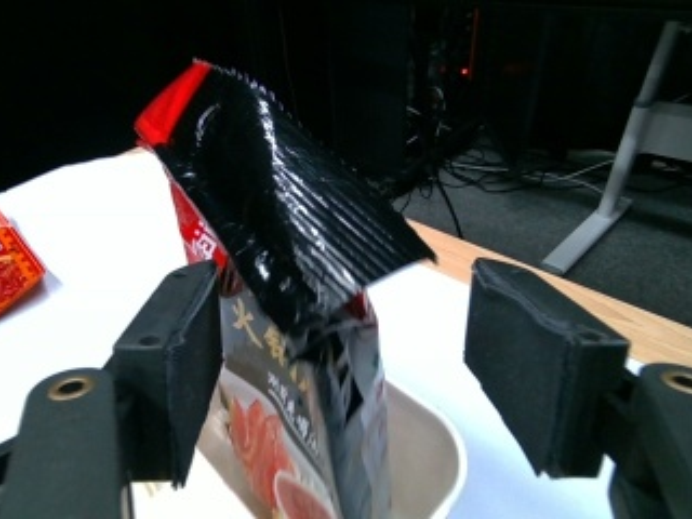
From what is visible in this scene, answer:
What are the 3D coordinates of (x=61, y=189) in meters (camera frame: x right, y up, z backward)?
(-0.339, 0.084, -0.531)

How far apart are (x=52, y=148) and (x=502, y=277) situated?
54.01 inches

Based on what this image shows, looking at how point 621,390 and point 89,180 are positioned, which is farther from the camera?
point 89,180

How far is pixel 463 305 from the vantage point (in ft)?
1.179

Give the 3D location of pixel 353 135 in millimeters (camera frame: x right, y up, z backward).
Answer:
(24, 443, -1682)

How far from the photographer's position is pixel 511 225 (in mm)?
1616

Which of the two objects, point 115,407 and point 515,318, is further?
point 515,318

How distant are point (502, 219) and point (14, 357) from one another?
1547mm

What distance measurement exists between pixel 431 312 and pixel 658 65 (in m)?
1.325

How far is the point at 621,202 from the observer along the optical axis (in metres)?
1.639

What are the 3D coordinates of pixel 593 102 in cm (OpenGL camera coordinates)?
(91.1, 58.0, -181.6)

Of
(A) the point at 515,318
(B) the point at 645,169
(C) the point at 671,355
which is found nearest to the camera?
(A) the point at 515,318

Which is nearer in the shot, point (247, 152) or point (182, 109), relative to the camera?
point (247, 152)

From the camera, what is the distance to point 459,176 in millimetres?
1894

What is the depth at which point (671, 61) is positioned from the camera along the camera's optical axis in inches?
52.00

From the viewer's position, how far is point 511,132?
5.691ft

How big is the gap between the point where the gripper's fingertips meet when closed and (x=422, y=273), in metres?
0.286

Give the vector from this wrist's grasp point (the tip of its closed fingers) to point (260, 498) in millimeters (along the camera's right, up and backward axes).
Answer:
(-34, -92, -79)

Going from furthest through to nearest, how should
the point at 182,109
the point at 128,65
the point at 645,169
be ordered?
the point at 645,169 > the point at 128,65 > the point at 182,109

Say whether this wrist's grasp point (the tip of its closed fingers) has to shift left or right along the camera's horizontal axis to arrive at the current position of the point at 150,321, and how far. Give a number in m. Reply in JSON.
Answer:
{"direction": "left", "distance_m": 0.030}

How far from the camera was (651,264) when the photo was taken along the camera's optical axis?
1.439m

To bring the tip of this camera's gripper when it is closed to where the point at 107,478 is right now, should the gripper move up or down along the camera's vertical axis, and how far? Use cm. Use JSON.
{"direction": "down", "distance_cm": 1.7}

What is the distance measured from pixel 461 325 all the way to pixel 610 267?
1.291 meters

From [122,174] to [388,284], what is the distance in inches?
14.96

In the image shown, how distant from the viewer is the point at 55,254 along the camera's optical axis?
16.88 inches

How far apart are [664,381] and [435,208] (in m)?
1.677

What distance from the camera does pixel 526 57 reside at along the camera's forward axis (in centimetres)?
152.1
